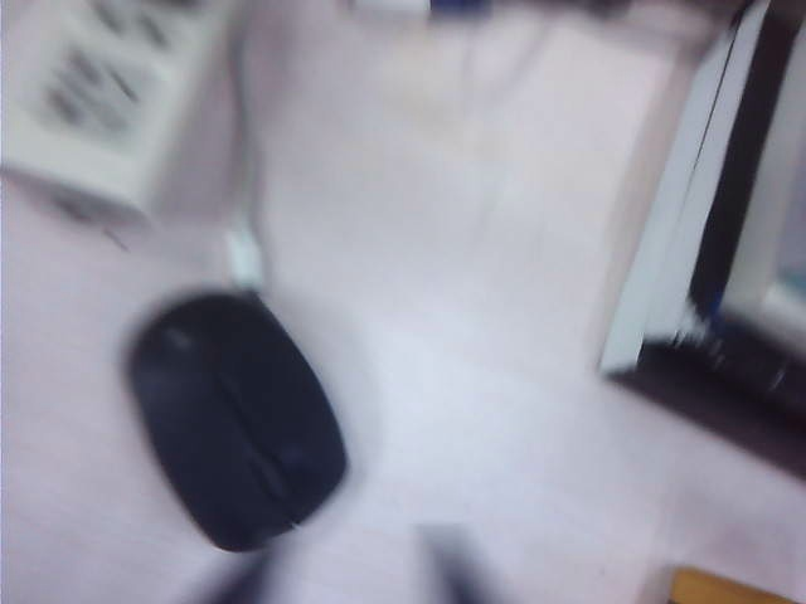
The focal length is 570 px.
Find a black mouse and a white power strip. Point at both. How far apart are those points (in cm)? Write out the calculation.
Black mouse: at (239, 418), depth ≈ 20.0 cm
White power strip: at (98, 106), depth ≈ 20.4 cm
Offset in the image plane ≈ 12.2 cm
Depth offset = 20.4 - 20.0 = 0.4 cm
Straight-line distance = sqrt(offset in the image plane^2 + depth offset^2) = sqrt(12.2^2 + 0.4^2) = 12.2 cm
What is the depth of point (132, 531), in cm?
20.9
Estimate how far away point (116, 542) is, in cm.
20.7
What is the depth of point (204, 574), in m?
0.215
